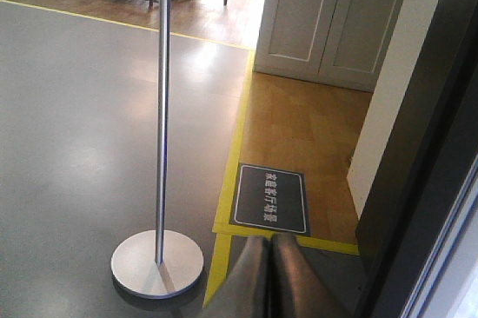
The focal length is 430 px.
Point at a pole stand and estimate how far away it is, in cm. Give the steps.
Position in the image: (137, 274)
Edge pixels: (111, 264), (202, 264)
Size in pixels = 202 - 111 = 91 px
Actual size ≈ 27.2 cm
Depth = focal length * actual size / size in pixels = 430 * 27.2 / 91 = 128.5 cm
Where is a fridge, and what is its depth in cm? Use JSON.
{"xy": [456, 232], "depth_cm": 47.9}
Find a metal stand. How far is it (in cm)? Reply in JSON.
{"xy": [165, 275], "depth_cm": 129.6}
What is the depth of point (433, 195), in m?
0.480
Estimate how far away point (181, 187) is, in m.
1.781
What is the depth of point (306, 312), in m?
0.077
